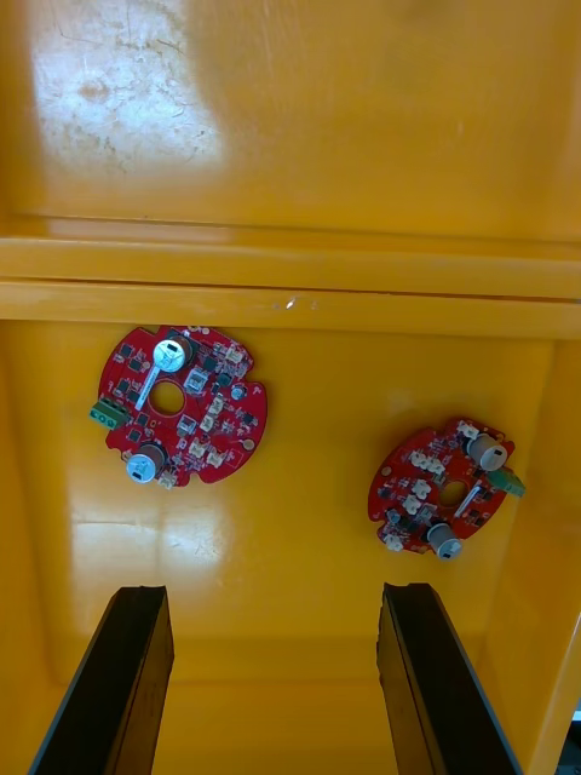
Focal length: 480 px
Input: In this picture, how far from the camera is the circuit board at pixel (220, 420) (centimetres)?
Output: 25.3 cm
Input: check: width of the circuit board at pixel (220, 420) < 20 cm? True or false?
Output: true
